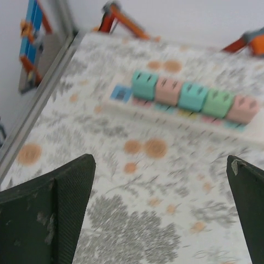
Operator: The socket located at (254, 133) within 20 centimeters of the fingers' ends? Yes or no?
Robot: no
